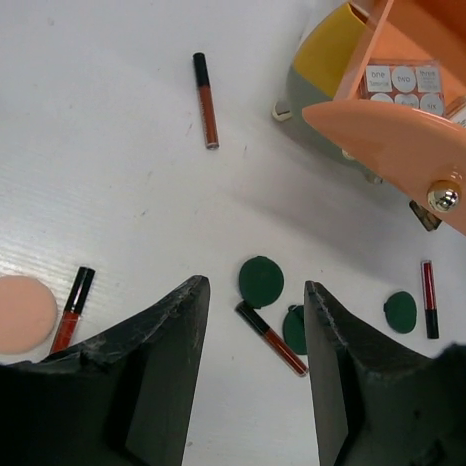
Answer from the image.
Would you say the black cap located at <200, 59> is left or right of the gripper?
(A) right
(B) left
(B) left
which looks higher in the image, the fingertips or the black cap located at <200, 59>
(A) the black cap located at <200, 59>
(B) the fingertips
(A) the black cap located at <200, 59>
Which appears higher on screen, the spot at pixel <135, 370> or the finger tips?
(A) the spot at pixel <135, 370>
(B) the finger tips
(B) the finger tips
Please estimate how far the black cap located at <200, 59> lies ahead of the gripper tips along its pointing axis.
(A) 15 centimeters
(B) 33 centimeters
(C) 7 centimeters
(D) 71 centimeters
(B) 33 centimeters
